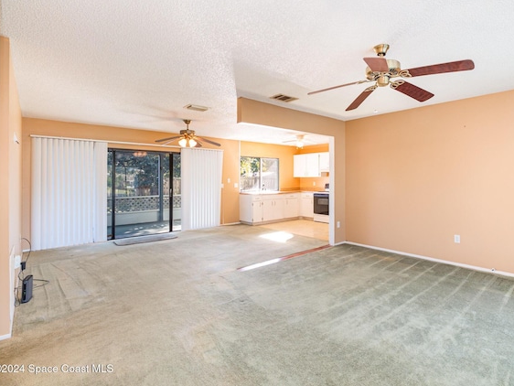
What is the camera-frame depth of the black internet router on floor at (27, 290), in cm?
301.2
